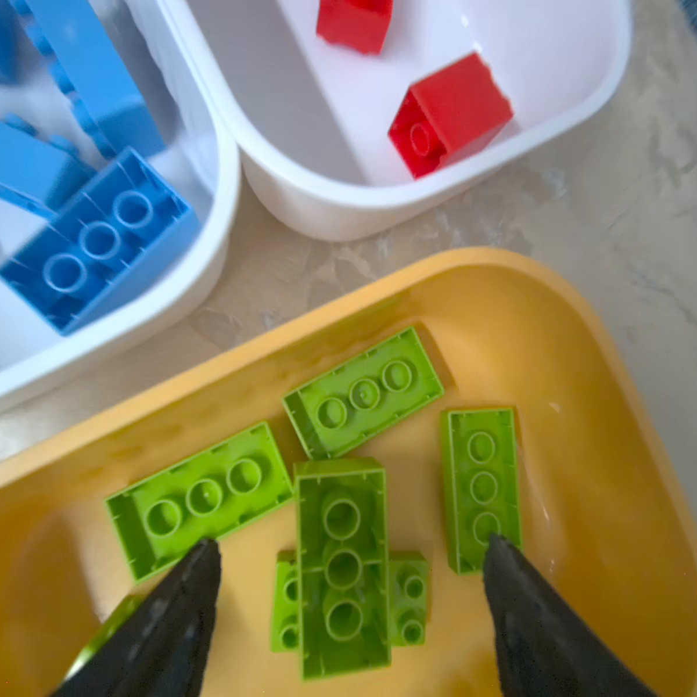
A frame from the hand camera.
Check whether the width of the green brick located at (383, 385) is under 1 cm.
Nope.
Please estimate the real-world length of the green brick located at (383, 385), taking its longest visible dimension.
Probably 6.4 cm.
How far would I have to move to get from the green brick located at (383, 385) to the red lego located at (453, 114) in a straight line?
Roughly 11.1 cm in a straight line.
